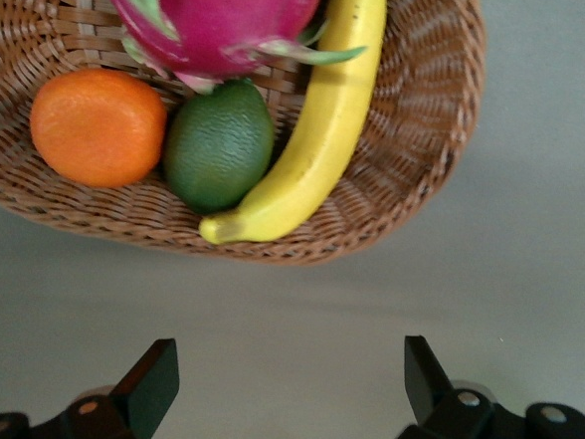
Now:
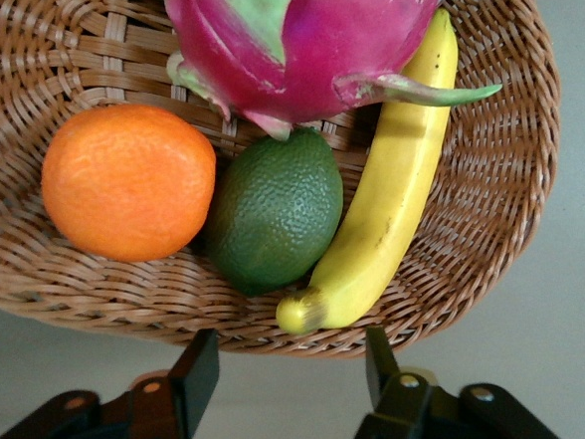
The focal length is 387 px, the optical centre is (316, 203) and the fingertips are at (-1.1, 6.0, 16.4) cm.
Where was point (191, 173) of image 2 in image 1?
[131, 124]
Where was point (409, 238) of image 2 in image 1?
[337, 171]
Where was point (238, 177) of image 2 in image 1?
[177, 124]
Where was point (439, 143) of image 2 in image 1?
[364, 88]
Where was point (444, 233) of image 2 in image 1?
[384, 164]
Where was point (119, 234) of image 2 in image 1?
[85, 169]
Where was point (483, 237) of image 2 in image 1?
[411, 169]
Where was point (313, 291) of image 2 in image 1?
[233, 213]
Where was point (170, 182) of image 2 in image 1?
[115, 131]
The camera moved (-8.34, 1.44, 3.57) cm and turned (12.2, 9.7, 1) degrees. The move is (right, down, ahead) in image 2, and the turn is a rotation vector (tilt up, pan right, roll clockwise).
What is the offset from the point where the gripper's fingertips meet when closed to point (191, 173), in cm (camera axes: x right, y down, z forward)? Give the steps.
Same point in image 1: (131, 124)
Lens distortion: small
With the camera's turn undone = (131, 124) rotated by (-12.2, -9.7, -1) degrees = (47, 208)
Disparity in x = 47 - 191 = -144 px
Pixels from centre = 47 - 316 = -269 px
Depth = (focal length · move right - pixels from centre · move ahead) / disparity = (387 · (-8.34) - (-269) · 3.57) / (-144) = (-3227.58 - (-960.33)) / (-144) = -2267.25 / (-144) = 15.7 cm
Right of the camera = (x - centre x) · depth / focal length = (191 - 316) · 15.7 / 387 = -5.1 cm
Down from the camera = (y - centre y) · depth / focal length = (173 - 203) · 15.7 / 387 = -1.2 cm
From the fingertips = (right, down, depth) - fingertips = (-5.1, -1.2, 15.7) - (-1.1, 6.0, 16.4) = (-4.0, -7.2, -0.7) cm
Would closing now pinch that exact spot? no
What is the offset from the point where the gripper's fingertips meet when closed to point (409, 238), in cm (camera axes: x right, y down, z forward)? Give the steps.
Same point in image 1: (337, 171)
Lens distortion: small
With the camera's turn undone = (337, 171) rotated by (-12.2, -9.7, -1) degrees = (271, 254)
Disparity in x = 271 - 409 = -138 px
Pixels from centre = 271 - 316 = -45 px
Depth = (focal length · move right - pixels from centre · move ahead) / disparity = (387 · (-8.34) - (-45) · 3.57) / (-138) = (-3227.58 - (-160.65)) / (-138) = -3066.93 / (-138) = 22.2 cm
Right of the camera = (x - centre x) · depth / focal length = (409 - 316) · 22.2 / 387 = 5.3 cm
Down from the camera = (y - centre y) · depth / focal length = (238 - 203) · 22.2 / 387 = 2.0 cm
From the fingertips = (right, down, depth) - fingertips = (5.3, 2.0, 22.2) - (-1.1, 6.0, 16.4) = (6.4, -4.0, 5.8) cm
Would closing now pinch that exact spot? no
